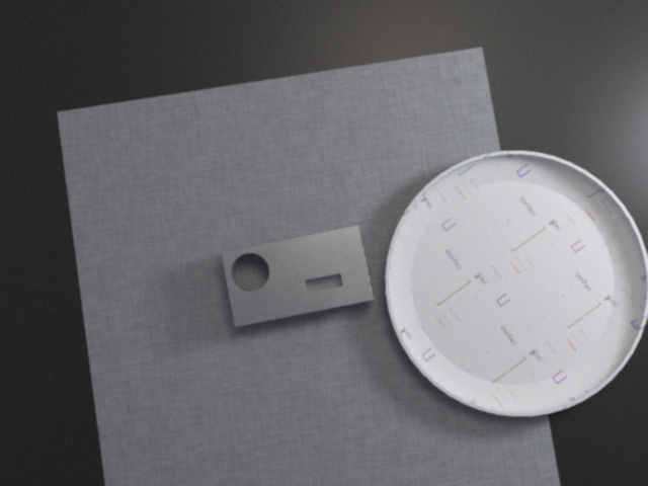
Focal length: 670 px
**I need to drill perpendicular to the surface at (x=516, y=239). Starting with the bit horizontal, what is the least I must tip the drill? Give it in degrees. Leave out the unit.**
90

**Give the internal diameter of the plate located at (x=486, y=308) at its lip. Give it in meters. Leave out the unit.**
0.240

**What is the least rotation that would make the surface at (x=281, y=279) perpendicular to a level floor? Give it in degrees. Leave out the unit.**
90

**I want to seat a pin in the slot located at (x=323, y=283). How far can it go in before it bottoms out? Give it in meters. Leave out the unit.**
0.014

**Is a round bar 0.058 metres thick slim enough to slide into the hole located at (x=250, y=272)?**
no

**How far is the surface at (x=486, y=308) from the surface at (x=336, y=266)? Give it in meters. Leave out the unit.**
0.150

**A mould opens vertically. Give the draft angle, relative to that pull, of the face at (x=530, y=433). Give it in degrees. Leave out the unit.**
90

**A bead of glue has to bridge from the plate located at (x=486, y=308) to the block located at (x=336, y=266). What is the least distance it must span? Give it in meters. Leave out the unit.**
0.013

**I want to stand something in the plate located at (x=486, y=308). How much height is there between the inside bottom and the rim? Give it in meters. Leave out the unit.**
0.017

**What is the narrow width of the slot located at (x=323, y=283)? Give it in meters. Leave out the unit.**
0.012

